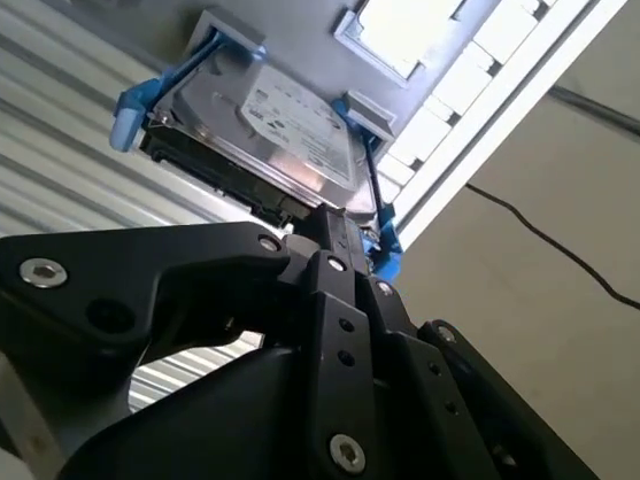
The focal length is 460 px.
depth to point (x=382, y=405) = 8.9 cm
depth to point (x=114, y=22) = 28.1 cm
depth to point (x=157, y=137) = 15.9 cm
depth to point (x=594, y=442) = 184.2 cm
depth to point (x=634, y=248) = 132.2 cm
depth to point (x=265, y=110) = 20.8 cm
